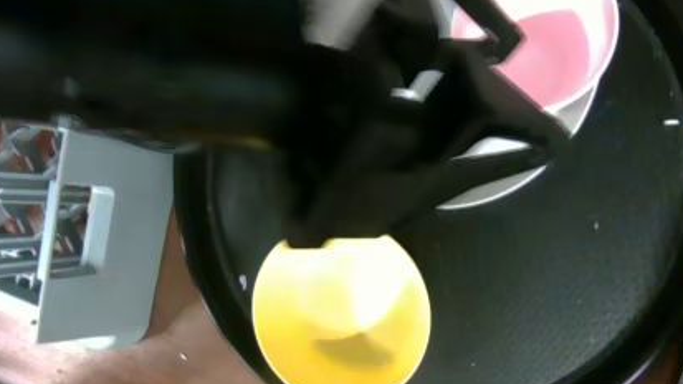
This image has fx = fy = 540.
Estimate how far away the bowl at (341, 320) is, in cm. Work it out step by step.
True size ~ 11.4 cm
Edges: (256, 329), (431, 318)
Apparent size = sqrt((431 - 256)**2 + (329 - 318)**2) = 175 px
Depth = focal length * true size / apparent size = 540 * 11.4 / 175 = 35.2 cm
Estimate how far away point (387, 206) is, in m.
0.16
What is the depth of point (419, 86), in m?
0.14
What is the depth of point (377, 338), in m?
0.38
